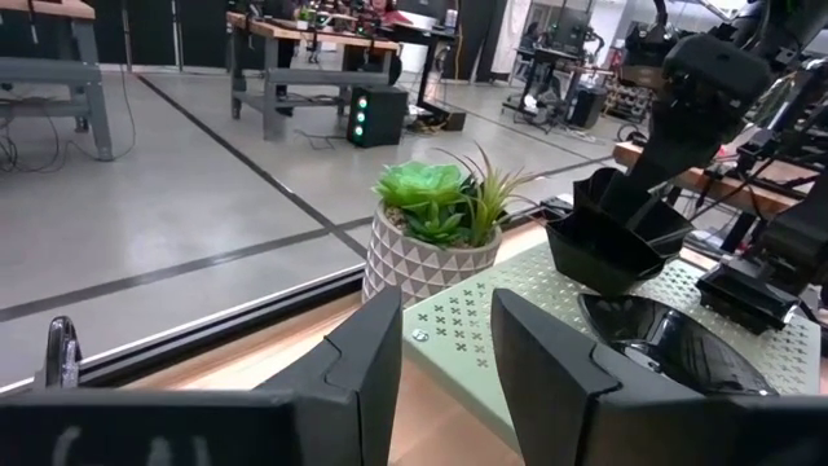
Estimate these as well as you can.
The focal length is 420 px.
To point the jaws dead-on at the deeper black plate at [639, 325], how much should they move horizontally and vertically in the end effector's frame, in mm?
right: 131, then down: 88
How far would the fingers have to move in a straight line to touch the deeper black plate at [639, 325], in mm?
206
